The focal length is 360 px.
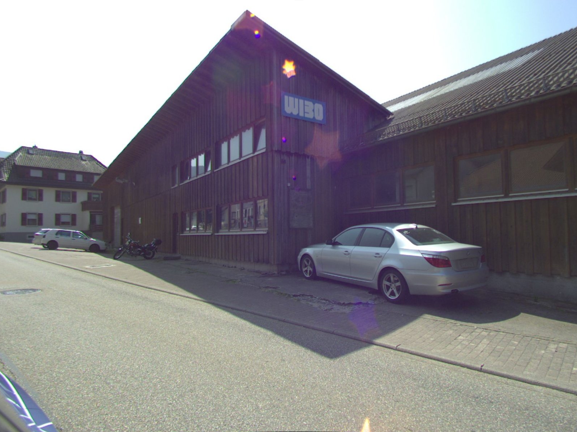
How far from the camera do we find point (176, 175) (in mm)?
19082

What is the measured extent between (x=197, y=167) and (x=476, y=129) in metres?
13.7

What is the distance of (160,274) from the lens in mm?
11814

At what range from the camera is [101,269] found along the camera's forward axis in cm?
1325

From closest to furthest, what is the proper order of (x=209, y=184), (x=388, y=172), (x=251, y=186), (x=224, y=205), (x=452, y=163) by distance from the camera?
(x=452, y=163)
(x=388, y=172)
(x=251, y=186)
(x=224, y=205)
(x=209, y=184)

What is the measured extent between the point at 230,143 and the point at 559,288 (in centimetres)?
1069

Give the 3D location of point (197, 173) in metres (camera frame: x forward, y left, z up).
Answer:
(16.14, 4.03, 1.83)

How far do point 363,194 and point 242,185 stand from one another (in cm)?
414

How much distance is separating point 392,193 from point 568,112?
6.70 meters

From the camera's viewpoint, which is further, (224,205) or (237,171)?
(224,205)

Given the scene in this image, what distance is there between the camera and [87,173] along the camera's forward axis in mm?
50136

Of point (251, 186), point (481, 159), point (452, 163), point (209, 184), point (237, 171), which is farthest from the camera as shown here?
point (209, 184)

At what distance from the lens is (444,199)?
8.58m

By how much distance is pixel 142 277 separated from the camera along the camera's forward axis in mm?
11045

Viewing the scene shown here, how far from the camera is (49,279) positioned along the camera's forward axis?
1065cm

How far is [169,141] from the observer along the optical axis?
63.7 feet

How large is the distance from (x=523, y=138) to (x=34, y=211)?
2090 inches

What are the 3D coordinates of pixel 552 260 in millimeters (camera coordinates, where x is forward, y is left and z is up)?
(6683, -5031, -818)

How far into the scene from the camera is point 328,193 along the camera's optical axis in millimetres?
11458

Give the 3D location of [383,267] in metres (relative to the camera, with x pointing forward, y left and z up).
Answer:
(6.96, -1.86, -0.98)

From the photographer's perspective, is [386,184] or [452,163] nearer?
[452,163]

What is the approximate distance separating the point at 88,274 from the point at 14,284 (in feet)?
9.18

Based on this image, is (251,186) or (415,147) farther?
(251,186)
